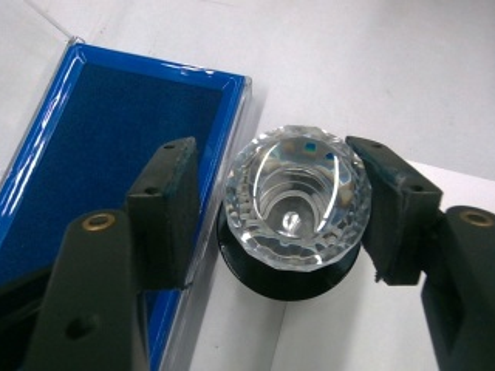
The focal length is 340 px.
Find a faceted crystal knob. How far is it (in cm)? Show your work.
Location: (299, 186)
Opposite edges: (291, 269), (304, 127)
Size in the image = sqrt((304 - 291)^2 + (269 - 127)^2) = 143 px
Physical size ≈ 4.0 cm
Distance from the camera = focal length * physical size / size in the image = 340 * 4.0 / 143 = 9.5 cm
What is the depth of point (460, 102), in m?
0.156
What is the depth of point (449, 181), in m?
0.146
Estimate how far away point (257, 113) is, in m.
0.158
